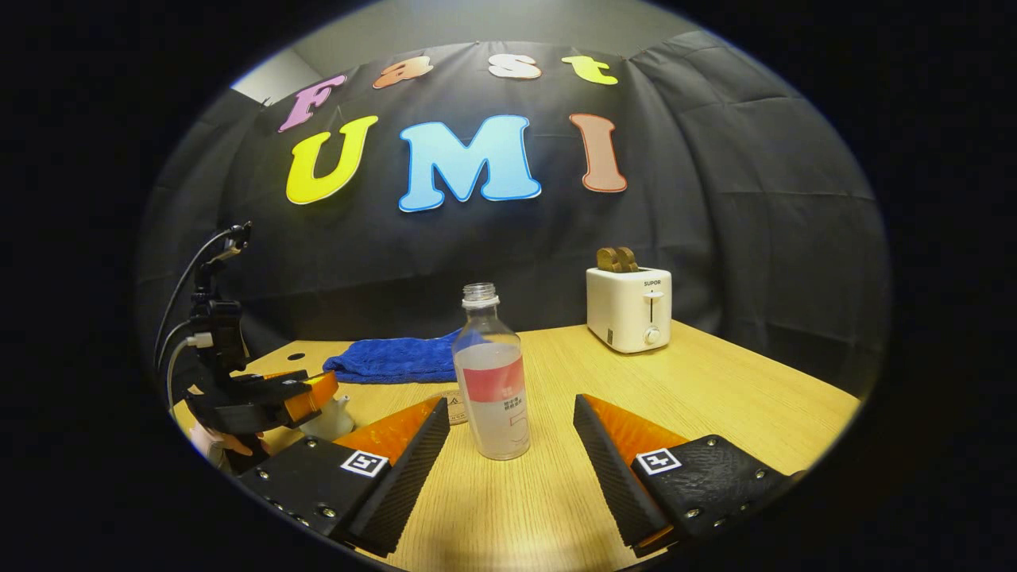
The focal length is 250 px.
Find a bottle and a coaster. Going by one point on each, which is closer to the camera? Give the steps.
Bottle: pixel (485, 346), depth ~ 17.6 cm
Coaster: pixel (457, 410), depth ~ 28.6 cm
Compare the depths: 17.6 < 28.6
Closer: bottle
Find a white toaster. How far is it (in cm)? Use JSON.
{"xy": [626, 295], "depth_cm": 38.2}
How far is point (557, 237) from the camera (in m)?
0.59
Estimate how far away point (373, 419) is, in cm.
26.3
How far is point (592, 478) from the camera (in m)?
0.15
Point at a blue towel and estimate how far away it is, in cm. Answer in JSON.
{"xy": [404, 360], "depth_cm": 40.6}
